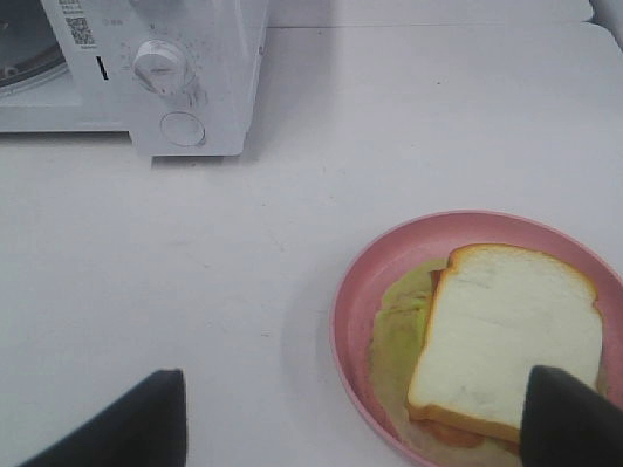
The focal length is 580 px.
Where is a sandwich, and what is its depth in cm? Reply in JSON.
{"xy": [508, 334], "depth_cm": 35.8}
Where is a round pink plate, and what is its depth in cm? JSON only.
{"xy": [357, 294], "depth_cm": 41.8}
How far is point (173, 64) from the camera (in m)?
0.43
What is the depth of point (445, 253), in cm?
44.8
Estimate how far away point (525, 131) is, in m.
0.56
